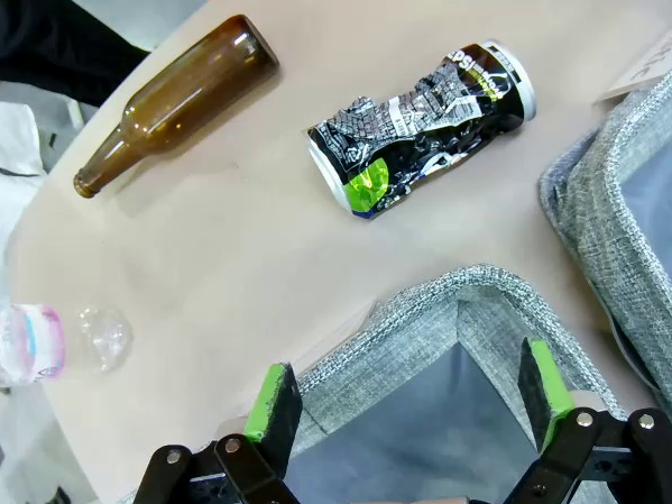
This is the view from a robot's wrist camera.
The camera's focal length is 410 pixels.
[request] Find the real distance, not the image one, between the spot at (582, 440) and the spot at (120, 487). Use mm. Leave out the unit.
[reply] 378
[request] How far would I have to move to get from the spot at (508, 368) to the spot at (468, 404) in a straight line (mm)? Leave out the unit.
[reply] 31
[request] Is the spot at (120, 487) farther from the camera than the spot at (582, 440)?
[reply] Yes.
[request] Guess how far the spot at (508, 368) is from the lens. Use mm. Leave out the unit.
[reply] 207
